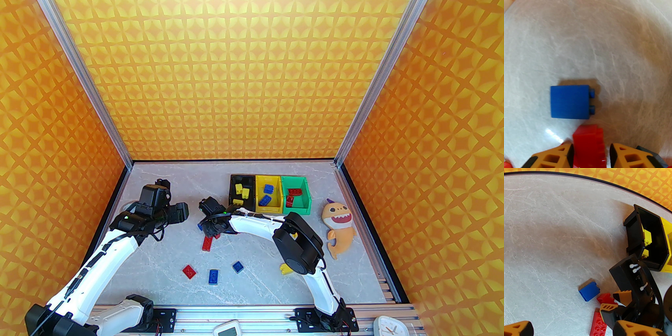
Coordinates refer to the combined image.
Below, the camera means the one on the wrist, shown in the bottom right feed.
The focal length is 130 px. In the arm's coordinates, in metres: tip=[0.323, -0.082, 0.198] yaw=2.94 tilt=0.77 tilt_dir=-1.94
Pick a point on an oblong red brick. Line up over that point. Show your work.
Oblong red brick: pixel (598, 325)
Going straight down, the gripper lands at: (550, 306)
Offset right in the picture ≈ 0.106 m
Offset up in the picture ≈ -0.045 m
Picture right, in the arm's axes = (cos(yaw), sin(yaw)) = (cos(2.94), sin(2.94)) = (-0.980, 0.200)
Picture up, in the arm's axes = (-sin(yaw), cos(yaw)) = (-0.200, -0.980)
Move = offset right × picture right + offset up × picture up = 0.106 × (-0.980, 0.200) + (-0.045) × (-0.200, -0.980) = (-0.095, 0.065) m
Goal = tip + move = (0.323, -0.082) + (-0.095, 0.065) = (0.228, -0.017) m
Distance to move = √((-0.095)² + 0.065²) = 0.115 m
Lined up already (within 0.02 m)? 0.115 ≥ 0.02, so no
